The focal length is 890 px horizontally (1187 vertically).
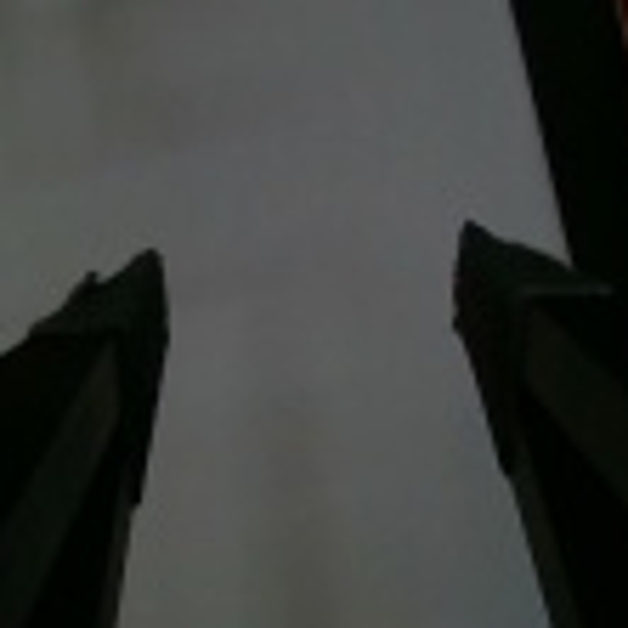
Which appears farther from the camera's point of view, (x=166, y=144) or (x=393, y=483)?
(x=166, y=144)

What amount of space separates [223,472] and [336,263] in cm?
5.6

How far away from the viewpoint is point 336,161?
0.898 feet

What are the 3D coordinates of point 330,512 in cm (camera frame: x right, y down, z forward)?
(0.4, 4.0, 24.9)

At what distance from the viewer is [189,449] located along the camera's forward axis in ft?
0.840

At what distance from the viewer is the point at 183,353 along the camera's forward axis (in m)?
0.263

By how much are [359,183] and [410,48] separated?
3.9cm

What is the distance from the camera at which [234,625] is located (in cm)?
24.4

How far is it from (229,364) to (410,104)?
0.083 metres

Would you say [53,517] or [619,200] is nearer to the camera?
[53,517]

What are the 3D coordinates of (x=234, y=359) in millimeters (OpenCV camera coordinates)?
(-23, 9, 261)

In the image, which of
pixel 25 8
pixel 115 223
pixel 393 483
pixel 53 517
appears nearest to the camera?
pixel 53 517

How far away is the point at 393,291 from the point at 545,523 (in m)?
0.141

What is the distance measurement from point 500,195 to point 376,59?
0.052 metres

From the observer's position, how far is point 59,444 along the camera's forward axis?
3.84 inches

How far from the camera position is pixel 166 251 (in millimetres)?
271

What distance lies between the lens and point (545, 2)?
11.08 inches

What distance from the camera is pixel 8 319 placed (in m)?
0.270

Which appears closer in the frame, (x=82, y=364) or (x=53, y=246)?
(x=82, y=364)

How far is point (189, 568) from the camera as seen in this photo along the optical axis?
0.248 m

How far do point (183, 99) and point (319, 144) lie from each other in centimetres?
4.7

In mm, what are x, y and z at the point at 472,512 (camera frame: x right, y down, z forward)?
(42, 39, 246)

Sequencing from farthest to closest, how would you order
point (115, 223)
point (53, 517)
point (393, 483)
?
point (115, 223) > point (393, 483) > point (53, 517)
